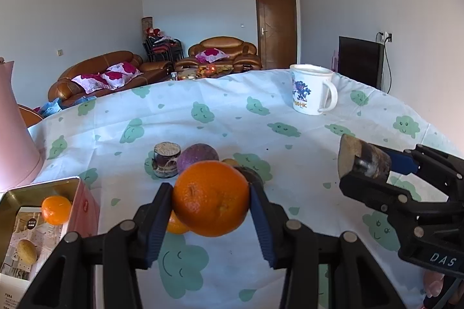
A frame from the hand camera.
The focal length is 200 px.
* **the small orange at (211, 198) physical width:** 4.4 cm
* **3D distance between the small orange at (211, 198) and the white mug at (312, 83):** 34.7 cm
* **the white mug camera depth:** 34.5 cm
